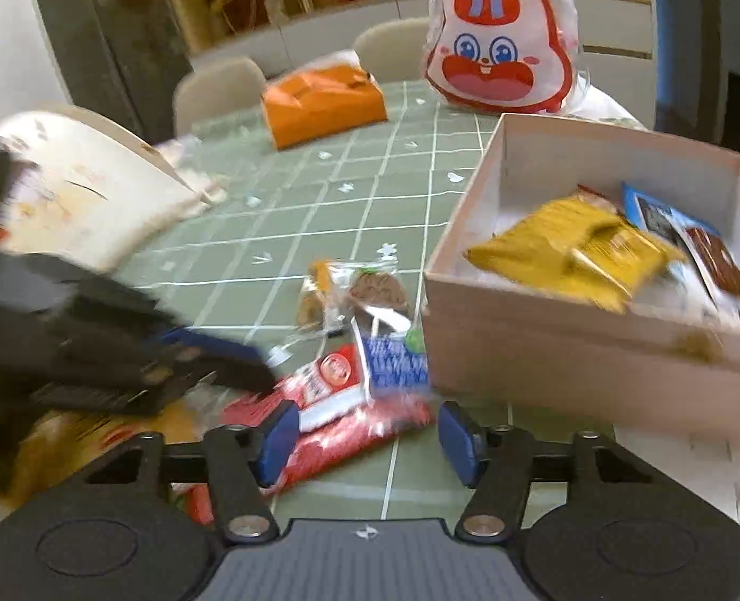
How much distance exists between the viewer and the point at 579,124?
240mm

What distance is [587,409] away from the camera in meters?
0.148

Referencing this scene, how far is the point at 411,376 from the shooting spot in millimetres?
183

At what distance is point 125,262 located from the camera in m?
0.351

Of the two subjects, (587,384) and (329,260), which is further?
(329,260)

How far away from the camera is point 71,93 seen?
1398mm

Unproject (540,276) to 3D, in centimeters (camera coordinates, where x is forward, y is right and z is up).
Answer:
(14.4, 6.6, 1.0)

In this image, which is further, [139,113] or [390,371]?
[139,113]

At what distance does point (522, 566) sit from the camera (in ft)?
0.151

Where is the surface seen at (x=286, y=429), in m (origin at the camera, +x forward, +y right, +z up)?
(0.108, -0.024, -0.037)

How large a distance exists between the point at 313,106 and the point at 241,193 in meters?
0.153

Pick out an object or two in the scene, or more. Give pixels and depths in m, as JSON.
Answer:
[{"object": "red sachets", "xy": [331, 424], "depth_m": 0.167}]

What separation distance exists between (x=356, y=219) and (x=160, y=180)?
246 millimetres

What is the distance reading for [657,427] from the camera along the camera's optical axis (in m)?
0.135

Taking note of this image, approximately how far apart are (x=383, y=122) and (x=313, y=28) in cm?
96.4

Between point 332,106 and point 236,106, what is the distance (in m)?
0.945

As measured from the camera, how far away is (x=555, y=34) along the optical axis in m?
0.343

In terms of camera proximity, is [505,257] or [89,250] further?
[89,250]
